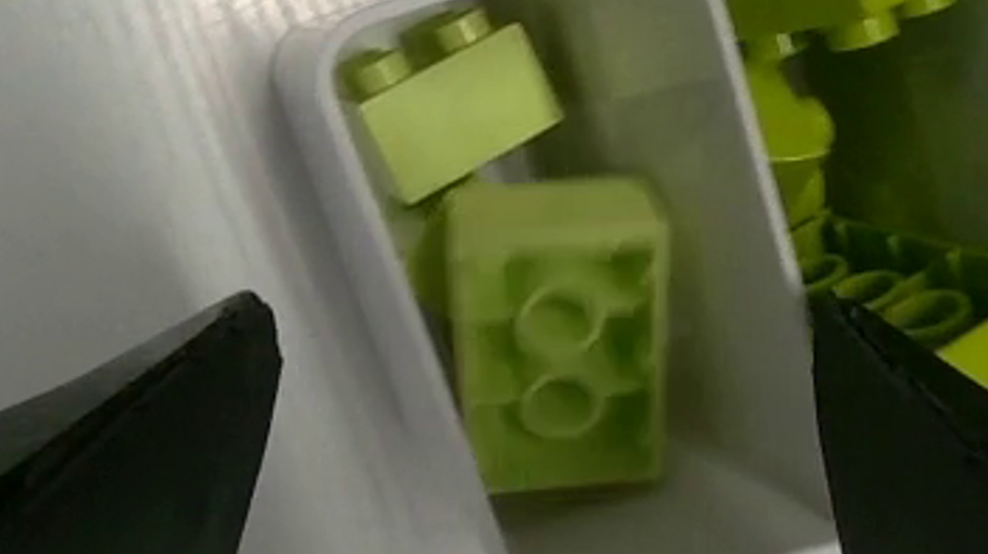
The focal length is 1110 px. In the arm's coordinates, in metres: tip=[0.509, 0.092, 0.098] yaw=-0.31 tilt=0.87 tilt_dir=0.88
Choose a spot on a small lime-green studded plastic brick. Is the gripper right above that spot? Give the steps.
Small lime-green studded plastic brick: at (561, 265)
Where the gripper would land: (486, 292)
Error right in the image ≈ 0.013 m
Error up in the image ≈ 0.003 m
Image right, in the arm's axes = (cos(yaw), sin(yaw)) = (cos(-0.31), sin(-0.31)) = (0.952, -0.305)
Image up, in the arm's axes = (-sin(yaw), cos(yaw)) = (0.305, 0.952)
Move = error right * image right + error up * image up = 0.013 * (0.952, -0.305) + 0.003 * (0.305, 0.952) = (0.013, -0.001) m
New position = tip + move = (0.509, 0.092) + (0.013, -0.001) = (0.522, 0.091) m
Distance to move = sqrt(0.013^2 + (-0.001)^2) = 0.013 m
Lined up (within 0.02 m)? 0.013 < 0.02, so yes
